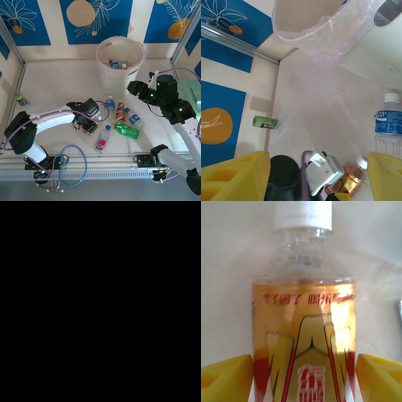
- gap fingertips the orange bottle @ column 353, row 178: 0.327 meters
